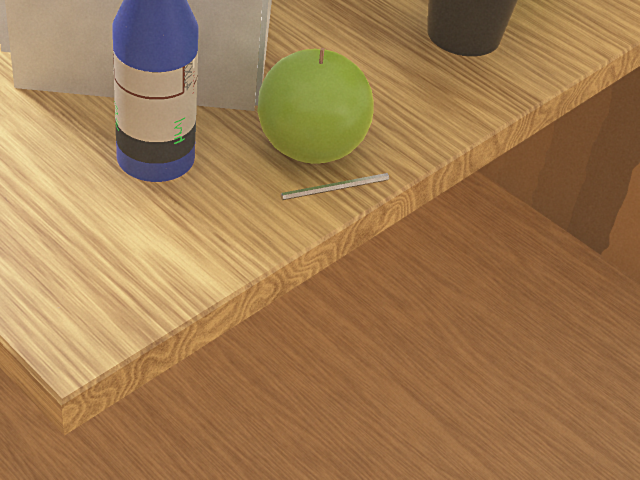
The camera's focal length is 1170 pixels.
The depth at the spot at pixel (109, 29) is 73 cm.
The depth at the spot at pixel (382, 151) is 76 cm.
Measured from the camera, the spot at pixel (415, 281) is 184 cm away.
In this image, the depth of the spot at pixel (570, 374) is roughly 174 cm.
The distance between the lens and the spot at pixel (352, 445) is 161 cm.
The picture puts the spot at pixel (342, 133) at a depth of 71 cm.
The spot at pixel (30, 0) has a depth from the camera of 72 cm.
